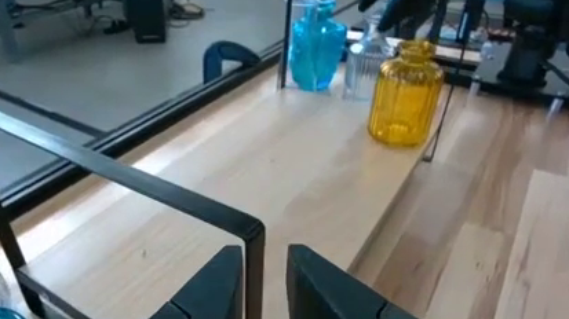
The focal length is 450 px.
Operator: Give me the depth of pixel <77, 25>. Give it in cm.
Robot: Pixel <77, 25> sits about 398.3 centimeters away.
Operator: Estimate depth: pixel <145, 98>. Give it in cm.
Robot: Looks like 273.2 centimeters.
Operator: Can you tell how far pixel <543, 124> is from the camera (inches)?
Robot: Maybe 25.4 inches.
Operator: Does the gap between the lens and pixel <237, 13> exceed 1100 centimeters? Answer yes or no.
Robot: No
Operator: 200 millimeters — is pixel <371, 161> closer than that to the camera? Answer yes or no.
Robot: No
